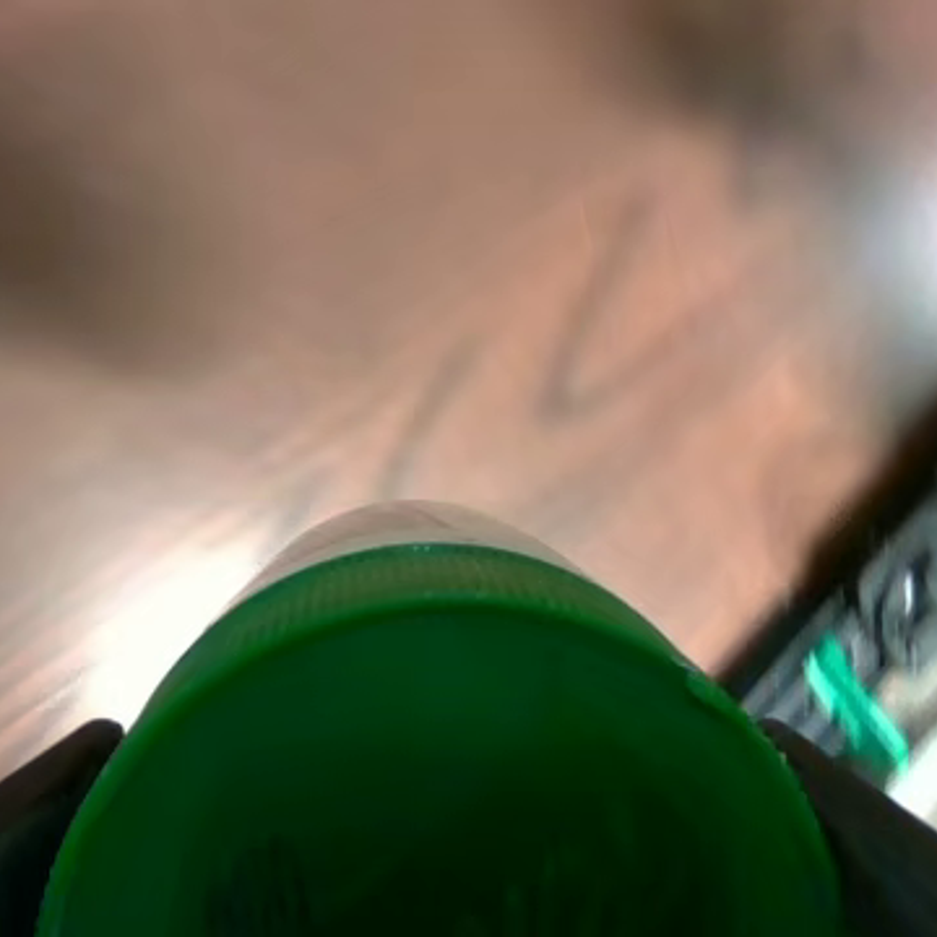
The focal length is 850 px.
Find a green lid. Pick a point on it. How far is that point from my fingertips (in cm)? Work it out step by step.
Where the fingertips would meet: pixel (410, 768), depth ≈ 9.5 cm
Green lid: pixel (433, 753), depth ≈ 7.3 cm
Ahead = object depth - fingertip depth = 7.3 - 9.5 = -2.2 cm
Right of the fingertips ≈ 0.2 cm
Down from the fingertips ≈ -0.9 cm
Straight-line distance = √(ahead² + right² + down²) = √((-2.2)² + 0.2² + (-0.9)²) = 2.4 cm
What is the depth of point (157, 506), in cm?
30.4
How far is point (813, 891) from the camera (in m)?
0.070
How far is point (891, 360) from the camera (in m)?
0.439
